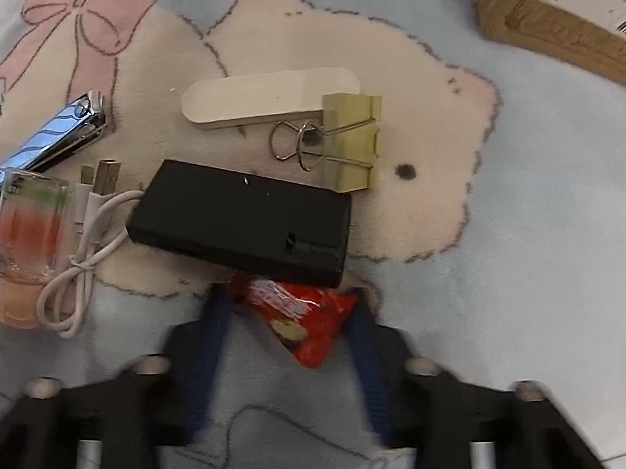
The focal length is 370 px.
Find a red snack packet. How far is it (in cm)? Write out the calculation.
Position in the image: (303, 315)
Edge pixels: (247, 287), (337, 334)
Size in the image = √((337 − 247)² + (334 − 287)²) = 102 px
True size ≈ 3.2 cm
Distance = focal length × true size / size in the image = 370 × 3.2 / 102 = 11.6 cm
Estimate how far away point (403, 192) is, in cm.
12.7
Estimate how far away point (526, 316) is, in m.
0.117
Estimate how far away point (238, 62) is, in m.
0.136
